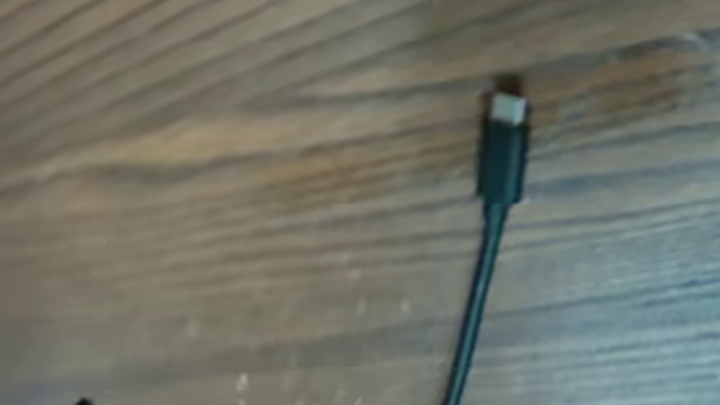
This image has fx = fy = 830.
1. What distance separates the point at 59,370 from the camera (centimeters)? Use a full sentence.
From the viewpoint of this photo, the point at 59,370 is 29.3 cm away.
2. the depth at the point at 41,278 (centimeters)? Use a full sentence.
The z-distance from the camera to the point at 41,278 is 27.7 cm.
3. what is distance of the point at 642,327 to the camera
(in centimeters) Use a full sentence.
Along the camera's viewing axis, the point at 642,327 is 21.5 cm out.
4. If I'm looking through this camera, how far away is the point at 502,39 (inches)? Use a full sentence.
From the viewpoint of this photo, the point at 502,39 is 7.7 in away.
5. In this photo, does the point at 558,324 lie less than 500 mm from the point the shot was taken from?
yes
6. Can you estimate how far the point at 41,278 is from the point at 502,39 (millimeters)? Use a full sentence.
The direct distance between the point at 502,39 and the point at 41,278 works out to 172 mm.
